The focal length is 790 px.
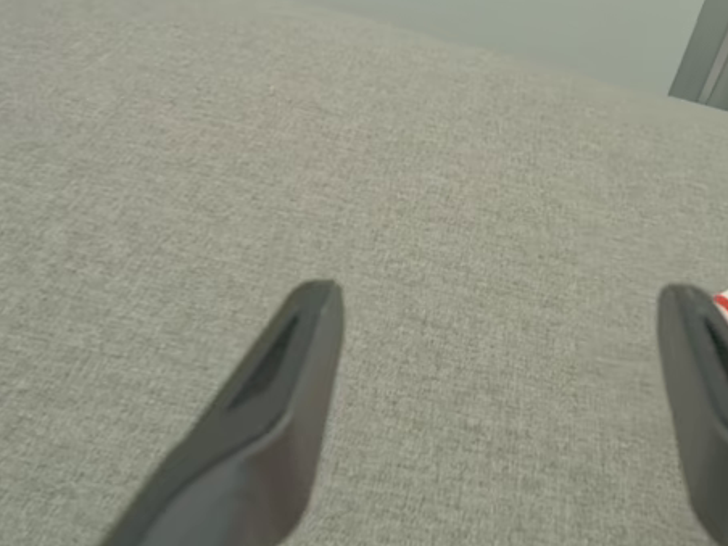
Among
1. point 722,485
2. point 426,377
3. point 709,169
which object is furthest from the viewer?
point 709,169

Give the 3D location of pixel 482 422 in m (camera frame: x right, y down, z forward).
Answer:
(0.034, 0.043, 0.222)

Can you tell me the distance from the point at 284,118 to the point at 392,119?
4.7 cm

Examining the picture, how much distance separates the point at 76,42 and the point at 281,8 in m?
0.121

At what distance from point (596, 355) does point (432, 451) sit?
0.068 m

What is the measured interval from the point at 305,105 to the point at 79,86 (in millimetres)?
91

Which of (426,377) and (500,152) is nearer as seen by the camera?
(426,377)

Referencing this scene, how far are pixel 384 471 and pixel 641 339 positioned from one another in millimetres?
103

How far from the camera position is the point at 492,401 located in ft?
0.746

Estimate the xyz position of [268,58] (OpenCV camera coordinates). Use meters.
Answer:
(-0.044, -0.102, 0.383)

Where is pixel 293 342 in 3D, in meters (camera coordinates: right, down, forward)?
(-0.008, 0.008, 0.094)

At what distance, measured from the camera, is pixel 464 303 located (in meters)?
0.258

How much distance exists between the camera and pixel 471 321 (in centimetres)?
25.1

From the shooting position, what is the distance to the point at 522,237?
28.8cm

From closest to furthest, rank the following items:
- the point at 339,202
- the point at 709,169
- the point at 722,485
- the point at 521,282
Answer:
the point at 722,485
the point at 521,282
the point at 339,202
the point at 709,169

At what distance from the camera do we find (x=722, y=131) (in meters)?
0.404

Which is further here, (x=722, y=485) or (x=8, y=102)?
(x=8, y=102)

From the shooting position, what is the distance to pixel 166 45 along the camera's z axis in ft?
1.247

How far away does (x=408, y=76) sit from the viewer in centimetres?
39.2

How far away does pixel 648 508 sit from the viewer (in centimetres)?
20.6

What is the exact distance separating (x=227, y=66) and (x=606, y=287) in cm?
20.4

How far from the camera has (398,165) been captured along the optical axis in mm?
317

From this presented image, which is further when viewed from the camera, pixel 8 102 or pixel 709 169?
pixel 709 169
